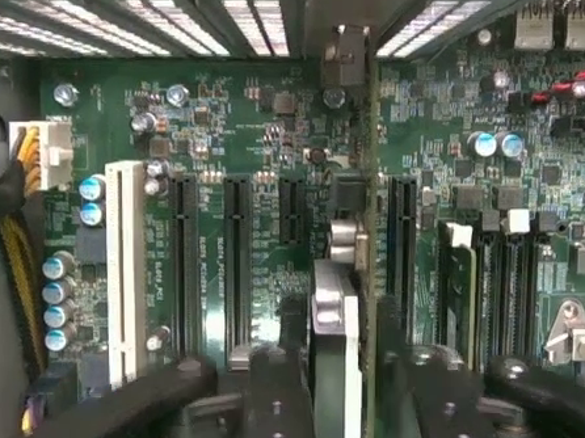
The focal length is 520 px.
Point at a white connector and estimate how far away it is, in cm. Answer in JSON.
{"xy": [55, 133], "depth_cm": 18.0}
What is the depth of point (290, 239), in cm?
19.4
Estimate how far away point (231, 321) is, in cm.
19.8
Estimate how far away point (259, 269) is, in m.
0.197
